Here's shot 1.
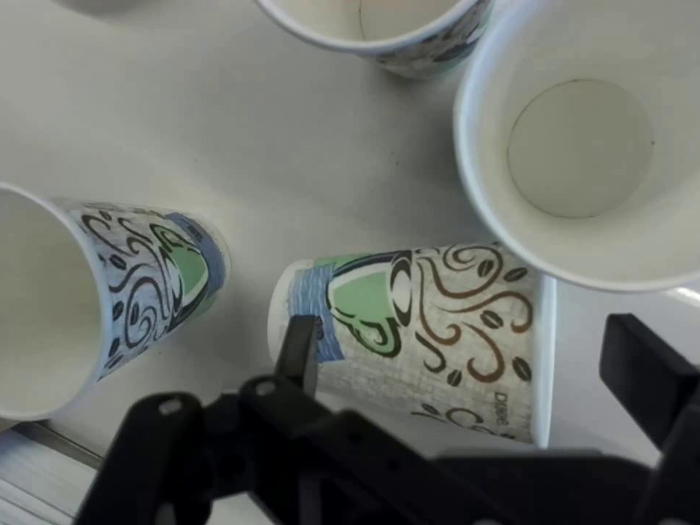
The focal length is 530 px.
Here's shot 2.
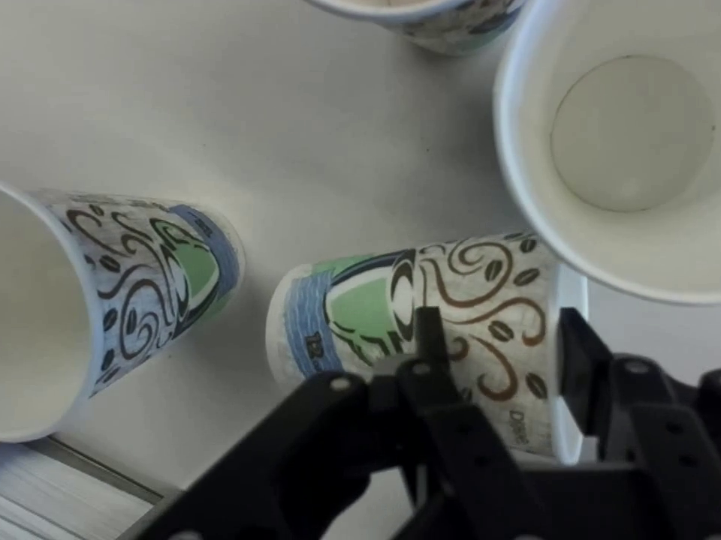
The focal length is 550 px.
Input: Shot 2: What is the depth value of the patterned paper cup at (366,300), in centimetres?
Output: Roughly 19.6 centimeters
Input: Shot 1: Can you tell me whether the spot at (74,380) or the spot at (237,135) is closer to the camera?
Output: The spot at (74,380)
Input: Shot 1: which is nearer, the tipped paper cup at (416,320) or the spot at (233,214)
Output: The tipped paper cup at (416,320)
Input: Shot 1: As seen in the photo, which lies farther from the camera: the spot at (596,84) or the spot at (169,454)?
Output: The spot at (596,84)
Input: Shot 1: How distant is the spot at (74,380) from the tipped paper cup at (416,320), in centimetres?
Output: Roughly 14.4 centimeters
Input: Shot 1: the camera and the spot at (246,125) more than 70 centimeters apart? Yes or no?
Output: No
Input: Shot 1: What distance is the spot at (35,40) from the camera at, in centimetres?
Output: Roughly 31.6 centimeters
